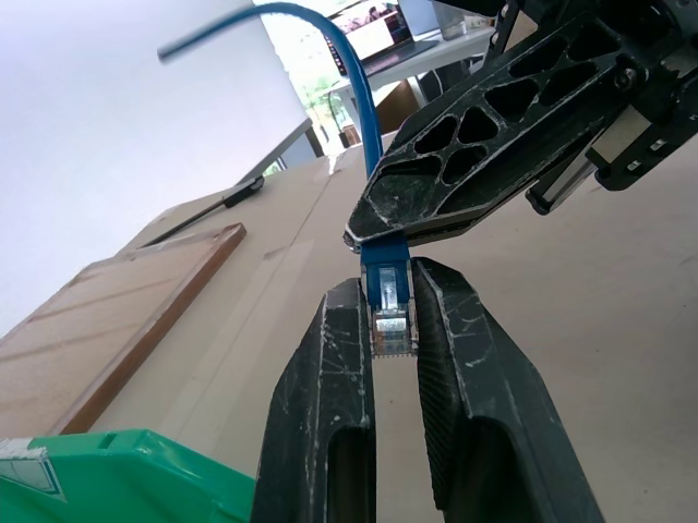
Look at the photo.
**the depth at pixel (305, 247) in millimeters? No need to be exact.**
418 mm.

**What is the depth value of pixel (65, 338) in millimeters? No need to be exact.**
466 mm.

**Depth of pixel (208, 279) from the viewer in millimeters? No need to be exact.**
457 mm.

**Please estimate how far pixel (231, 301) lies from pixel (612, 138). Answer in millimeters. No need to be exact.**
348 mm.

